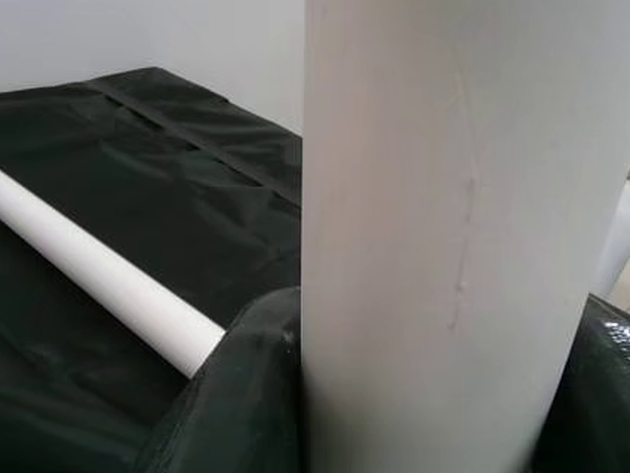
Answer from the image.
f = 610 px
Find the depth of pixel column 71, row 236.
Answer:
It's about 38.8 cm away.
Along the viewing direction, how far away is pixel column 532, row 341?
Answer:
Estimated at 6.0 cm.
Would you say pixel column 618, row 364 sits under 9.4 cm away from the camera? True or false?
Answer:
true
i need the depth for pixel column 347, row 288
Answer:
Depth: 6.2 cm.
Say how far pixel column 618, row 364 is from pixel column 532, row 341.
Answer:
1.3 cm or so.
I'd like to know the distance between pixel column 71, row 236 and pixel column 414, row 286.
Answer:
approx 36.7 cm
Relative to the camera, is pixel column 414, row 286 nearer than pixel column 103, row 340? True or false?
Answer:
true
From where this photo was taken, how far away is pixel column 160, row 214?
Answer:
About 47.5 cm.
